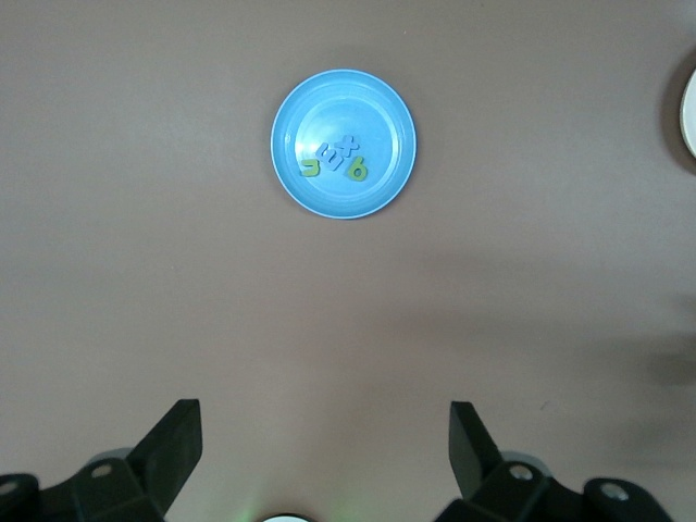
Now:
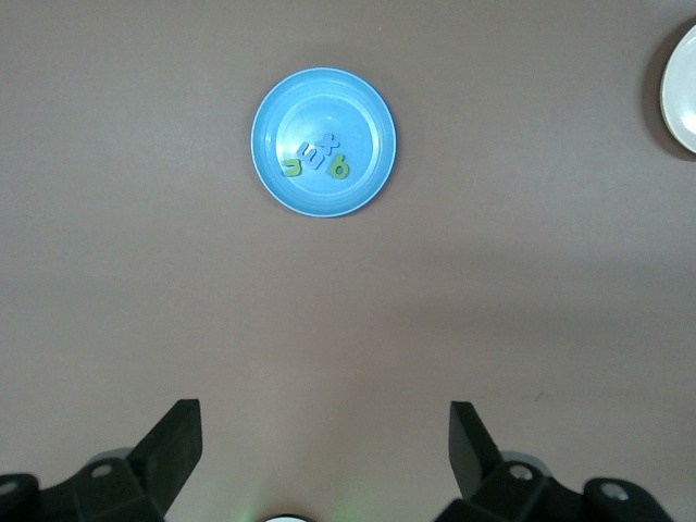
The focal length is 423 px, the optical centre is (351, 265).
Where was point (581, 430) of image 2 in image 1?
[585, 440]
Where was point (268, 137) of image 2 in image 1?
[287, 136]
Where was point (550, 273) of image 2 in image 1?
[562, 283]
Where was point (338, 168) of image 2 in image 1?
[357, 170]
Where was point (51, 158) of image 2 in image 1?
[68, 148]
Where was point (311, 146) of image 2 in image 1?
[330, 147]
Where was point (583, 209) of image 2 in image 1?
[598, 221]
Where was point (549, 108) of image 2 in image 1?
[569, 119]
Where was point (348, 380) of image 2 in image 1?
[356, 381]
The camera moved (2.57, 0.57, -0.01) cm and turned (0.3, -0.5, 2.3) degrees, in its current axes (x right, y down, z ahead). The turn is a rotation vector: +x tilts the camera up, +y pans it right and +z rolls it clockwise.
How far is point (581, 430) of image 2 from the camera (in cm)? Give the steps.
Match in image 1: (585, 440)
Lens distortion: small
With the camera's turn undone = (585, 440) rotated by (-0.3, 0.5, -2.3) degrees = (597, 434)
Shift in x = 597 - 581 = 16 px
Pixels from centre = 597 - 351 = 246 px
Depth = (focal length × move right - pixels from centre × move ahead) / shift = (423 × 2.57 - 246 × (-0.01)) / 16 = (1087.11 - (-2.46)) / 16 = 1089.57 / 16 = 68.1 cm
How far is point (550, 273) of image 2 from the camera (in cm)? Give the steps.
Match in image 1: (562, 283)
Lens distortion: small
With the camera's turn undone = (562, 283) rotated by (-0.3, 0.5, -2.3) degrees = (567, 277)
Shift in x = 567 - 550 = 17 px
Pixels from centre = 567 - 351 = 216 px
Depth = (focal length × move right - pixels from centre × move ahead) / shift = (423 × 2.57 - 216 × (-0.01)) / 17 = (1087.11 - (-2.16)) / 17 = 1089.27 / 17 = 64.1 cm
